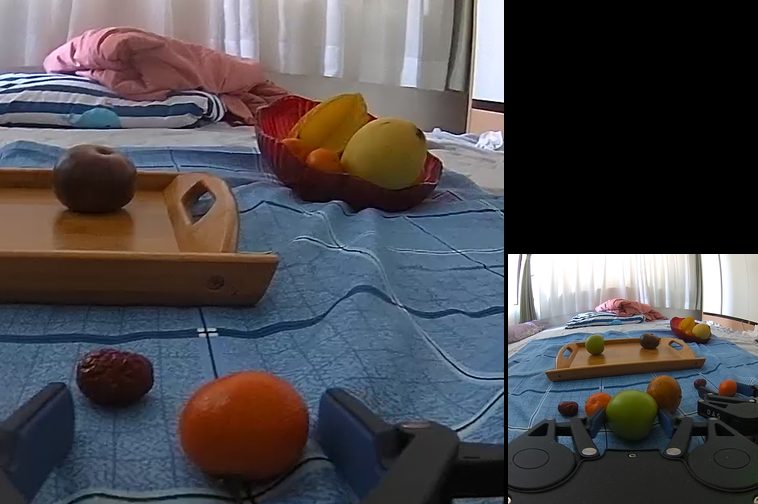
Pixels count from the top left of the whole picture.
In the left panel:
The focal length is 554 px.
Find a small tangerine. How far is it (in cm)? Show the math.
Position in the image: (243, 425)
Opposite edges: (177, 426), (309, 426)
Size in pixels = 309 − 177 = 132 px
Real size ≈ 3.4 cm
Distance = focal length × real size ÷ size in pixels = 554 × 3.4 ÷ 132 = 14.3 cm
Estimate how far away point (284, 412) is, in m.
0.13
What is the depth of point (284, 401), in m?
0.14
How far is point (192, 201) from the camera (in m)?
0.42
